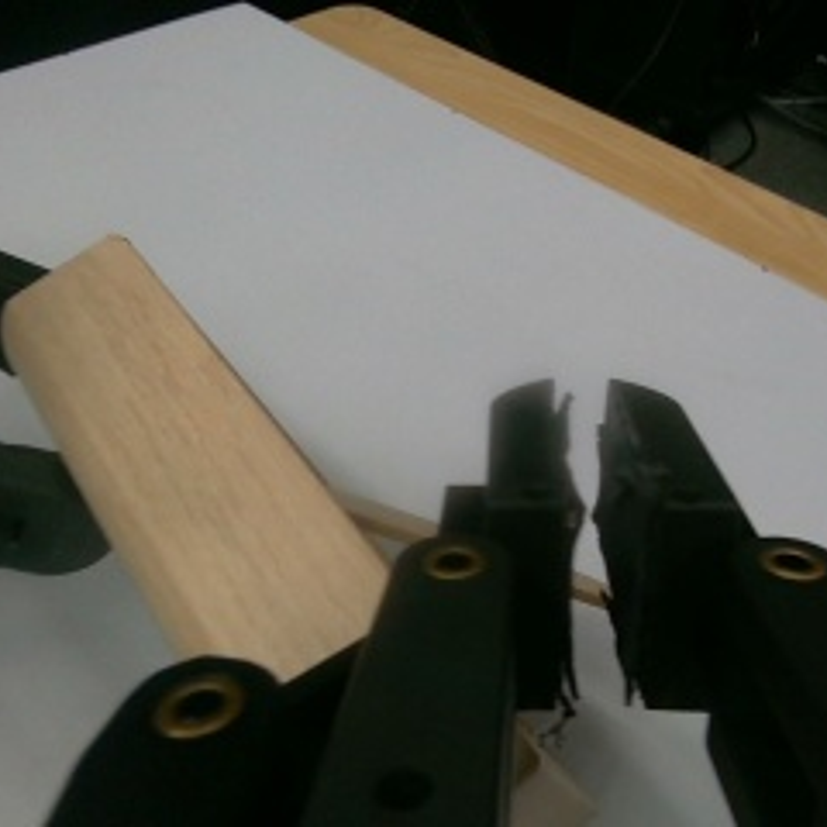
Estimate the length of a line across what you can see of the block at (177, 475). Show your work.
Real size ≈ 2.9 cm
Edge pixels: (105, 533), (261, 408)
Size in the image = √((261 − 105)² + (533 − 408)²) = 200 px
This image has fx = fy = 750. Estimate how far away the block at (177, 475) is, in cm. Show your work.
Depth = focal length × real size ÷ size in the image = 750 × 2.9 ÷ 200 = 10.9 cm
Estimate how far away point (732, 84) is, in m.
1.69
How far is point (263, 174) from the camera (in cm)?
37.2
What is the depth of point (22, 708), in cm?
19.8
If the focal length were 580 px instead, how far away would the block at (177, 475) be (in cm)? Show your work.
Depth = focal length × real size ÷ size in the image = 580 × 2.9 ÷ 200 = 8.4 cm
